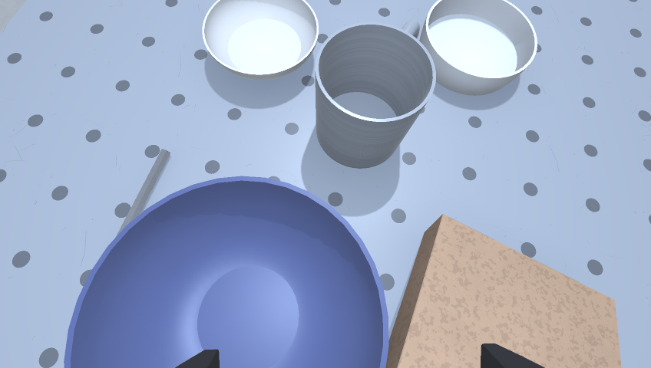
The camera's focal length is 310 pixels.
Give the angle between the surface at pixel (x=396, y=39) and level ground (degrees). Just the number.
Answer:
89
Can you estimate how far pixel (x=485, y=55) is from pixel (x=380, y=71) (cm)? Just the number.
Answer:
11.8
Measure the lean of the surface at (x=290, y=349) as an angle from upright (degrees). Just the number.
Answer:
85
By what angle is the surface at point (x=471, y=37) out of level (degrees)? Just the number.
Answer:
0
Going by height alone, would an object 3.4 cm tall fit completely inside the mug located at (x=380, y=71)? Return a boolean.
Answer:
True
